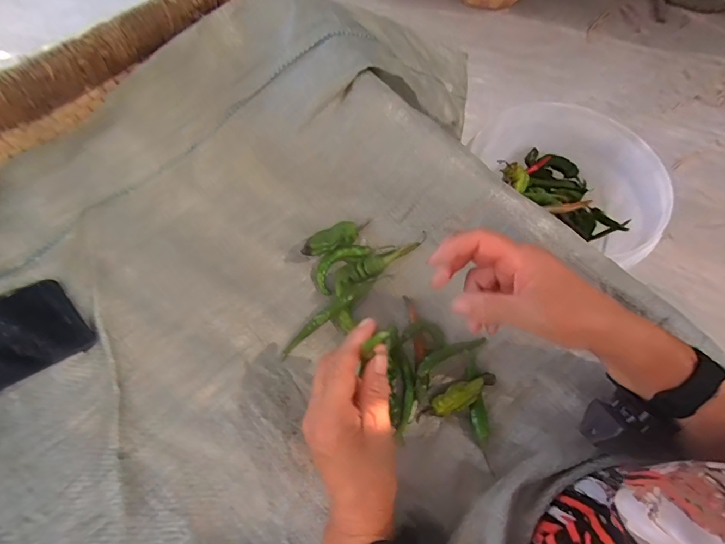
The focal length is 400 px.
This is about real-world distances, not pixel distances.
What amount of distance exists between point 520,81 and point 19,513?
1.525 meters

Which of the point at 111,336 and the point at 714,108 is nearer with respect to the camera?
the point at 111,336

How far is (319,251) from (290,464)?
0.204m

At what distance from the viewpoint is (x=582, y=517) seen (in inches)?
11.89

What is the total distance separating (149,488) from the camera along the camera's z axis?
33.4cm

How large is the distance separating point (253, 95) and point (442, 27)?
129.7 cm

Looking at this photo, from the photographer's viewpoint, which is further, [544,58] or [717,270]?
[544,58]

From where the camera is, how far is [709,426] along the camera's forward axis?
0.304 meters

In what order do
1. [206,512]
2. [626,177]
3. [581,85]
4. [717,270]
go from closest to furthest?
[206,512] → [626,177] → [717,270] → [581,85]

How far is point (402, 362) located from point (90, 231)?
0.339 m

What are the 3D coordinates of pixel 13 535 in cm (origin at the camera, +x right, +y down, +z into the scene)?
(-26.2, 19.8, 30.3)

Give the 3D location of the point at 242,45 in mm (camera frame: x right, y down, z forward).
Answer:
(-128, -241, 430)

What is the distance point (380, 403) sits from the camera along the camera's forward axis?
289 millimetres

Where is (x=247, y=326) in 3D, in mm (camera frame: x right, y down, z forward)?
(-113, 53, 397)

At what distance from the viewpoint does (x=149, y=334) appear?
0.386m

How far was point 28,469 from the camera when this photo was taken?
12.87 inches

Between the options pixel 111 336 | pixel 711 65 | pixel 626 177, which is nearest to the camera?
pixel 111 336

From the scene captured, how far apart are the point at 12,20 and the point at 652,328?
2.006m

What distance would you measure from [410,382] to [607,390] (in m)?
0.182

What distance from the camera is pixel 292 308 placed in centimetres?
42.0

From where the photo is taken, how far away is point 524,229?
0.406 meters

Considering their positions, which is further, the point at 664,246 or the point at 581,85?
the point at 581,85

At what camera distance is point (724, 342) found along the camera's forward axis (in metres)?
0.942
